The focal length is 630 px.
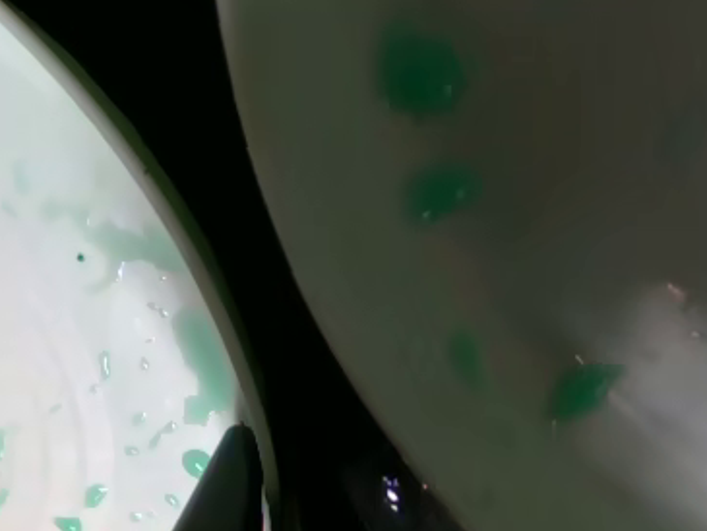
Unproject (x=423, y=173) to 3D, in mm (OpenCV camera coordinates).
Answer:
(8, -11, 78)

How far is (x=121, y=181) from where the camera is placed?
0.09 m

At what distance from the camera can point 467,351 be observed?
86 mm

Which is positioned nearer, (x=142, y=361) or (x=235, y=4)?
(x=235, y=4)

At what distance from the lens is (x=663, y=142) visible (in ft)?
0.24

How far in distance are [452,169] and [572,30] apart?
0.02 metres

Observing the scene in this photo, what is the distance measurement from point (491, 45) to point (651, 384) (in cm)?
4.7

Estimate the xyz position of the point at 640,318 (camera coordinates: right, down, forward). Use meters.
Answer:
(0.034, 0.006, 0.082)

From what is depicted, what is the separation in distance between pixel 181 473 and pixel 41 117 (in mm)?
61

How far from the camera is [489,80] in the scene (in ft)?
0.24

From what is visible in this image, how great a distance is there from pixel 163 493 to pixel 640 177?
0.09 metres

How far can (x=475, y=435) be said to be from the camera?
9.1 cm

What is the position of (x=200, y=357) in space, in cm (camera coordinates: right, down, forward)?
(-2.3, 1.4, 9.3)

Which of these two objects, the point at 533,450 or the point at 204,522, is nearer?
the point at 204,522

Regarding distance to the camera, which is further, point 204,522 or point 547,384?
point 547,384

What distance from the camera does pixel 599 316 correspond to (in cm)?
8.2

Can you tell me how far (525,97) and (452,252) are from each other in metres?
0.02

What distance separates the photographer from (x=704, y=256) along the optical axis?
0.08 meters

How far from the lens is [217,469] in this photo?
0.08 metres

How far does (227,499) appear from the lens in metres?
0.07

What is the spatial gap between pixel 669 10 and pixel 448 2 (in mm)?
22
